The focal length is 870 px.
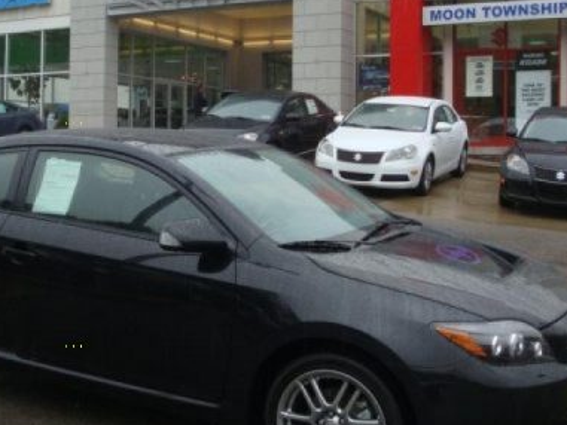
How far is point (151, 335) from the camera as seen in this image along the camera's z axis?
13.1ft

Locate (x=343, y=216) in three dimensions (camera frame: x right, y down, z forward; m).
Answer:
(0.32, 0.02, 4.64)

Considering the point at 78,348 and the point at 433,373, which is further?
the point at 78,348

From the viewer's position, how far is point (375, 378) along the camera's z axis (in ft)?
11.6

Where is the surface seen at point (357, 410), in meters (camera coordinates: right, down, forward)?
(0.31, 0.82, 3.63)

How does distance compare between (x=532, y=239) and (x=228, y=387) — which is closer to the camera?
(x=228, y=387)

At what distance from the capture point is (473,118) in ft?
67.4

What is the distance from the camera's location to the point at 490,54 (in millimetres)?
20261

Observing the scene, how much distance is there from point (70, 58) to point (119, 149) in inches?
900

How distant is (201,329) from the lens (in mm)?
3866

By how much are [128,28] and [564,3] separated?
42.9 ft

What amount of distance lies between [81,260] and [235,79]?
26.5m

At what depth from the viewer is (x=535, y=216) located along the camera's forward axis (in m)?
12.5

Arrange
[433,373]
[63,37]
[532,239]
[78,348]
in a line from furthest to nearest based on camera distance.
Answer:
1. [63,37]
2. [532,239]
3. [78,348]
4. [433,373]

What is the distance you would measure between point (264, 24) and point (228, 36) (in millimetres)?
1703

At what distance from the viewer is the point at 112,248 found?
412cm

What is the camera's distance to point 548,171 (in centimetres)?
1206

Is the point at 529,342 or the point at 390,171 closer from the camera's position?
the point at 529,342

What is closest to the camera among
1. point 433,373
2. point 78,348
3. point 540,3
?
point 433,373

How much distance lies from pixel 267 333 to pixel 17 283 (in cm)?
146

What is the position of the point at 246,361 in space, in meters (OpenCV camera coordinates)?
(-0.16, 0.65, 3.76)

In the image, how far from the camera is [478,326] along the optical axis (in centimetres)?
350

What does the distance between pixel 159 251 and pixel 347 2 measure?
18572mm
